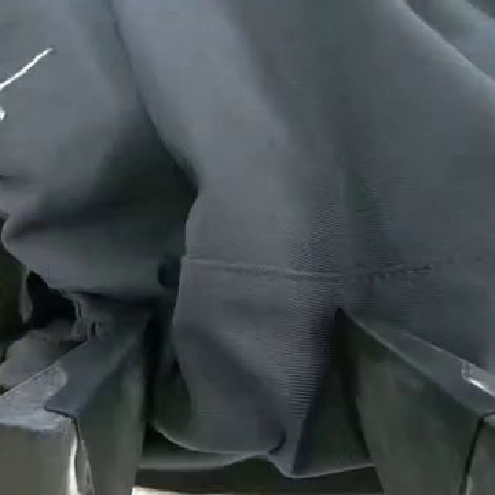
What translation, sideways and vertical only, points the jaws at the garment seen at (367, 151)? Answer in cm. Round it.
3 centimeters to the right; 4 centimeters up.

